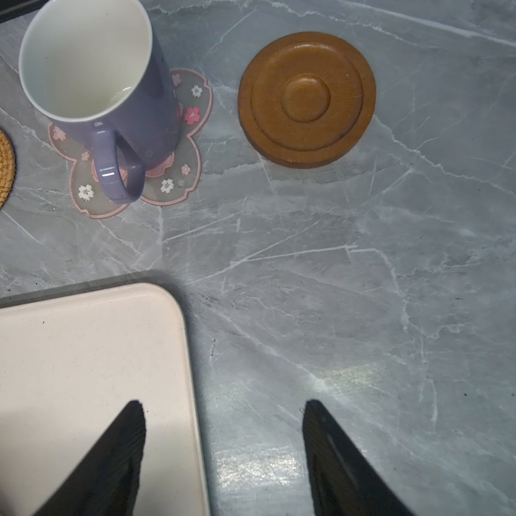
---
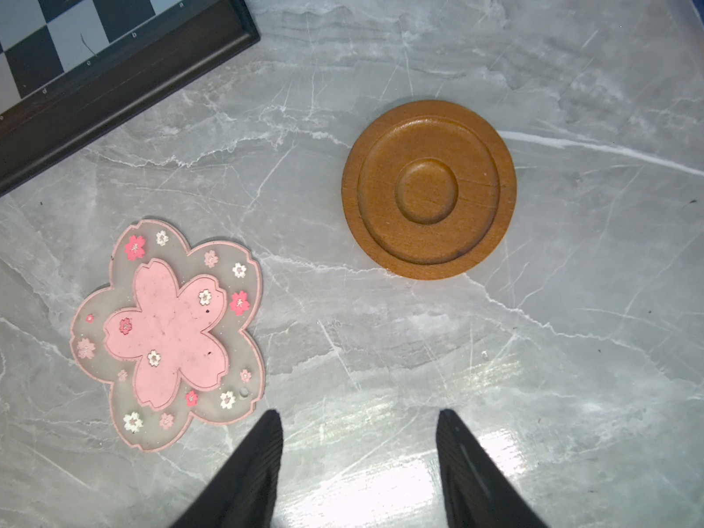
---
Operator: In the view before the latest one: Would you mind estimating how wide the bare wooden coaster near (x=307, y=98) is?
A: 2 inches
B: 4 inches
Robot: B
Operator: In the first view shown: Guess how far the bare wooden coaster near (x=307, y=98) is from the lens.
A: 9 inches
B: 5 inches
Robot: A
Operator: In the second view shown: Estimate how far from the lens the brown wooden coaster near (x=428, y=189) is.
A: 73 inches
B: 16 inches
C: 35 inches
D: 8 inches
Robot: D
